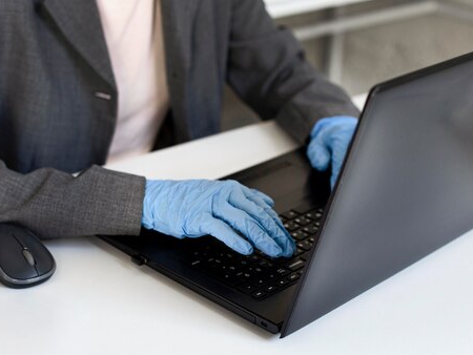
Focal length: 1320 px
lens-to-black computer mouse distance:
1.4 metres
